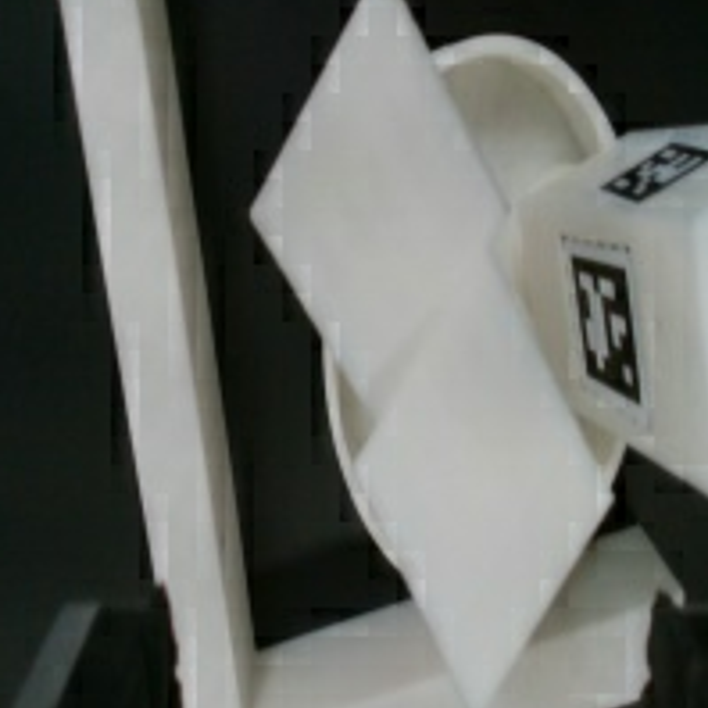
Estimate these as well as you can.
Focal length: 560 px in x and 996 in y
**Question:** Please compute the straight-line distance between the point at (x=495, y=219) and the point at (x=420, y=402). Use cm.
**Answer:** It's about 2.4 cm.

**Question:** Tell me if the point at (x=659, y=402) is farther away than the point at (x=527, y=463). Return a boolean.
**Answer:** true

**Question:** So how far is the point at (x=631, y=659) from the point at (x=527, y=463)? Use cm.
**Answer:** Somewhere around 11.8 cm.

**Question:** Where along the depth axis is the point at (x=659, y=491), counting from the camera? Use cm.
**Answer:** Roughly 21.9 cm from the viewpoint.

